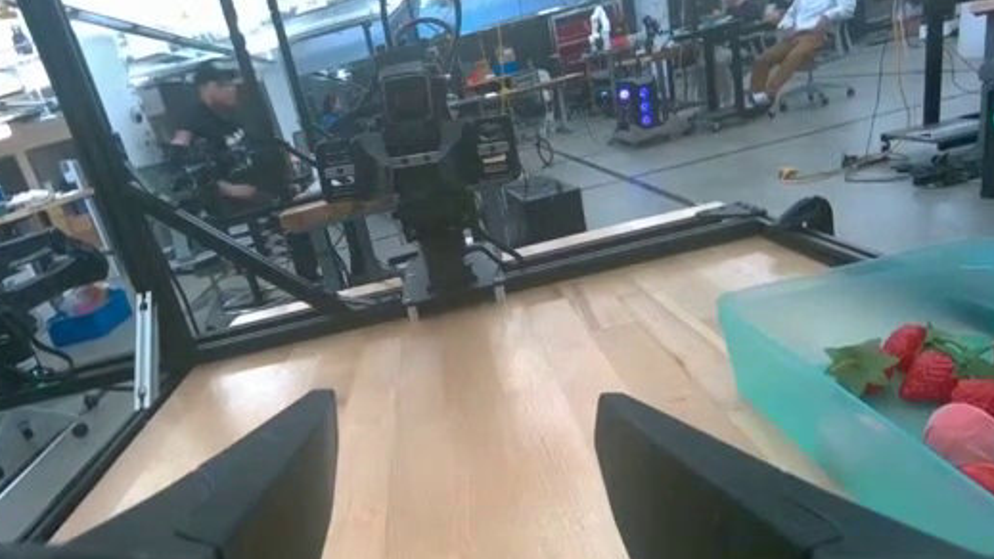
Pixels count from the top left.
**What left-right shift would put the TCP in line with the red strawberry located at (x=927, y=383)?**
Right 11.5 inches

**What is the depth gap between the gripper fingertips and the red strawberry located at (x=927, y=383), along the approach direction only?**
Approximately 9.3 inches

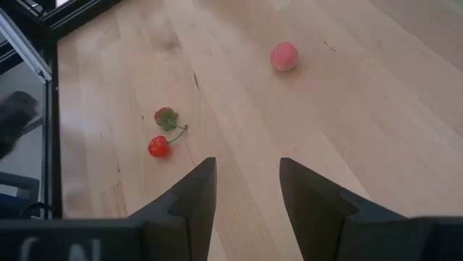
**What left-right shift would put the TCP in line with the thin stem located at (x=184, y=127)?**
Left 2.8 inches

**What is the depth gap between the gripper fingertips and the thin stem located at (x=184, y=127), along the approach direction only?**
Approximately 7.2 inches

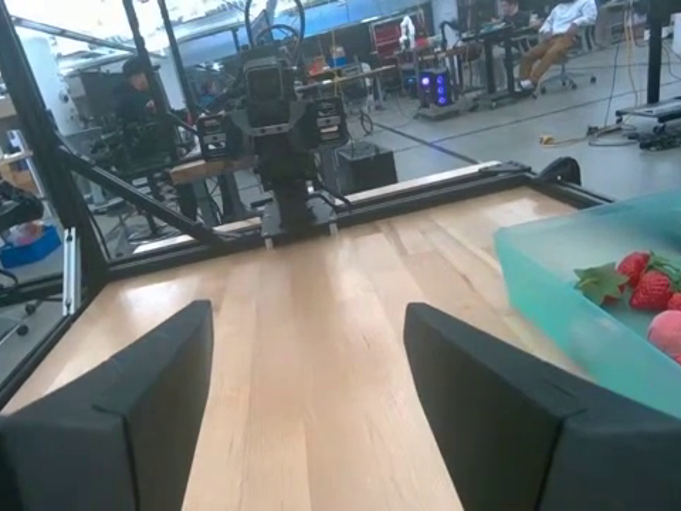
**What left-right shift would put the TCP in line with the red strawberry located at (x=650, y=295)?**
Right 11.5 inches

**What is the depth gap between the gripper fingertips and the red strawberry located at (x=650, y=295), along the approach direction only?**
Approximately 9.3 inches

